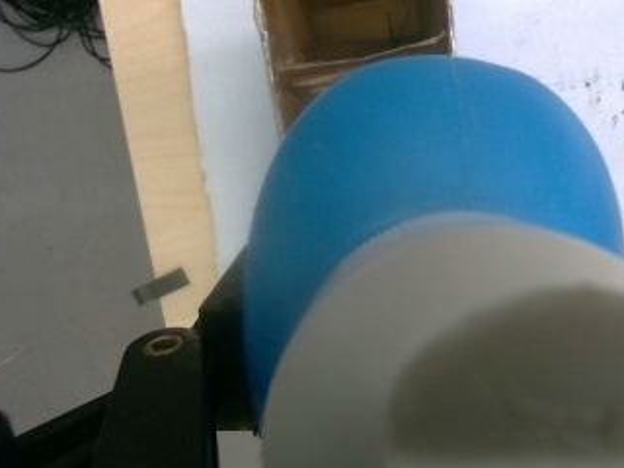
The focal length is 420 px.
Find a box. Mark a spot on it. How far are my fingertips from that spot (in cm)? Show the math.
Where the fingertips would meet: at (393, 262), depth: about 11.4 cm
Box: at (326, 36), depth: about 38.6 cm
Ahead = object depth - fingertip depth = 38.6 - 11.4 = 27.2 cm
Right of the fingertips: about -3.8 cm
Down from the fingertips: about -18.9 cm
Straight-line distance = sqrt(ahead^2 + right^2 + down^2) = sqrt(27.2^2 + (-3.8)^2 + (-18.9)^2) = 33.3 cm
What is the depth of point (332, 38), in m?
0.386
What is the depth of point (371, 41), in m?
0.385
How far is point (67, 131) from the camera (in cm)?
113.7
